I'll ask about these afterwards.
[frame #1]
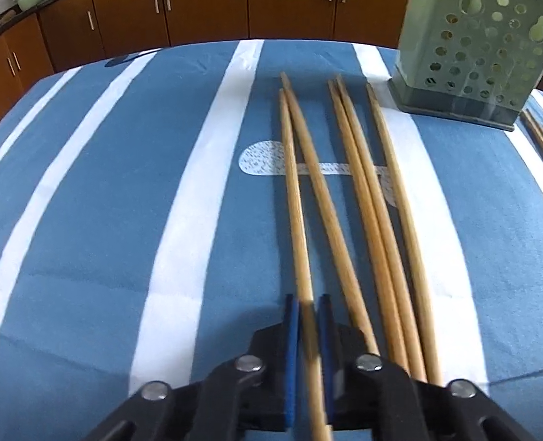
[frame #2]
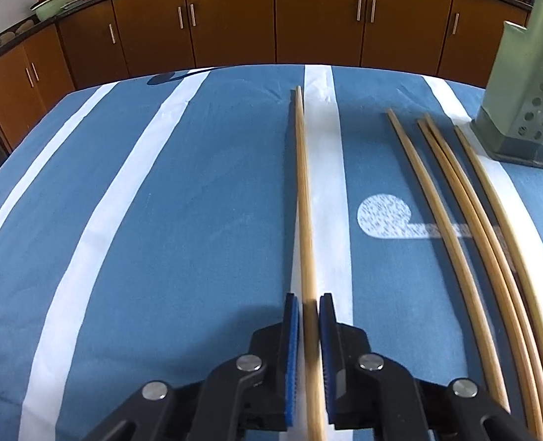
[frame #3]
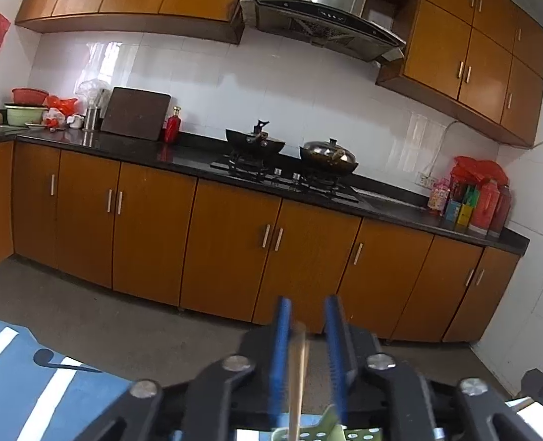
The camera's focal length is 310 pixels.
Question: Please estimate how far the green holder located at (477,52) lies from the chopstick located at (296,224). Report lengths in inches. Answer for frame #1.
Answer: 7.6 in

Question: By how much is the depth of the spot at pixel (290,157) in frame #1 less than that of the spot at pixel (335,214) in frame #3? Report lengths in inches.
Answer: 45.7 in

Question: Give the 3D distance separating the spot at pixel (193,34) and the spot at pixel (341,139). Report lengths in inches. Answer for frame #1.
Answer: 52.8 in

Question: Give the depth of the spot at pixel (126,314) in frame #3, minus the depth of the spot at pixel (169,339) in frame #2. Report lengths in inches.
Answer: 48.5 in

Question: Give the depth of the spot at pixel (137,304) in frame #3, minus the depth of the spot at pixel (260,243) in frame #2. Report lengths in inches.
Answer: 51.6 in

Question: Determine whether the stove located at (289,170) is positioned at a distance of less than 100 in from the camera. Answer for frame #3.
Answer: yes

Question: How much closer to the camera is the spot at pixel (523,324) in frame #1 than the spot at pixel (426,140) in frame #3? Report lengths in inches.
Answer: 66.8 in

